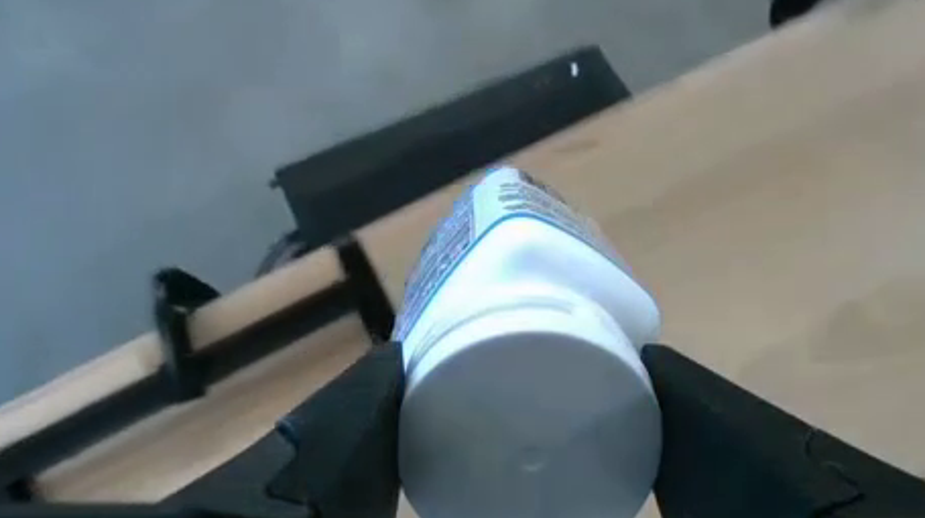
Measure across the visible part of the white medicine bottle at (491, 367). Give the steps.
True span ≈ 3.3 cm
Edge pixels: (404, 369), (643, 365)
Apparent span = √((643 − 404)² + (369 − 365)²) = 239 px
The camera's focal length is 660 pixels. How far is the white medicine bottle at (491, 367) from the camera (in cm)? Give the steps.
Distance from the camera = focal length × true span ÷ apparent span = 660 × 3.3 ÷ 239 = 9.1 cm
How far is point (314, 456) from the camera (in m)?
0.07
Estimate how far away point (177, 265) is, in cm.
126.4
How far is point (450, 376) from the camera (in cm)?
8.8
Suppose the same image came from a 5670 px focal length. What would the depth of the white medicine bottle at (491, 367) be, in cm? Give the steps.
Distance from the camera = focal length × true span ÷ apparent span = 5670 × 3.3 ÷ 239 = 78.3 cm
